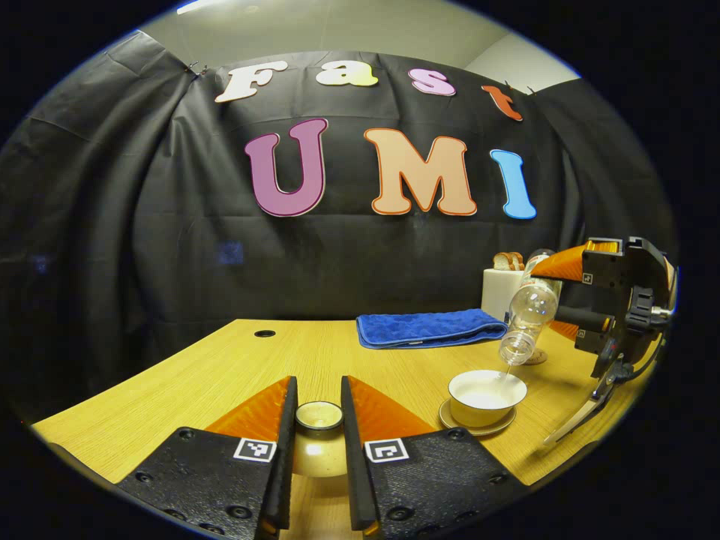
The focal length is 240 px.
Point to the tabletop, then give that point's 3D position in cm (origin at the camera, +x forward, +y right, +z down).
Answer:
(200, 391), at (23.6, -21.1, 19.3)

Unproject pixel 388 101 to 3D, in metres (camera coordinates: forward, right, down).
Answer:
(0.651, 0.136, -0.672)

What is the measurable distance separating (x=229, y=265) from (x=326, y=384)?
53.3 centimetres

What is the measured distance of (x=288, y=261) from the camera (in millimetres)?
689

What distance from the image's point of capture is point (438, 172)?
2.225 feet

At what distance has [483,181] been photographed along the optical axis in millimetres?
699

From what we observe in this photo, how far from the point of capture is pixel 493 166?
69.3 centimetres

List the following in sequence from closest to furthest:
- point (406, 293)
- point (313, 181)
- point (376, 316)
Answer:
point (313, 181), point (376, 316), point (406, 293)

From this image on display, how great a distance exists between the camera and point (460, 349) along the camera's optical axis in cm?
44.8

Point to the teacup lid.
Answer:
(319, 442)

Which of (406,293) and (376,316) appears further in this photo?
(406,293)

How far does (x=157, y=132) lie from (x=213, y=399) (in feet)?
2.804

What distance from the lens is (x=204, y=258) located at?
61.3 centimetres

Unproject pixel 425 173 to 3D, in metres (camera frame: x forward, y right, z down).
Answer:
(0.672, 0.213, -0.334)

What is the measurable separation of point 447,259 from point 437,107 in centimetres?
65.1

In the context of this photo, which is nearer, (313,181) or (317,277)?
(313,181)

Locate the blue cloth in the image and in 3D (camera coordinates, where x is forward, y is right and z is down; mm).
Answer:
[428, 328], at (520, 161, 150)

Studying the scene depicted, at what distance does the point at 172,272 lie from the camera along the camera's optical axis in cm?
51.9

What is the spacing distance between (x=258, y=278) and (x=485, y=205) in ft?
2.587

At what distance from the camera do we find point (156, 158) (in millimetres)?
449
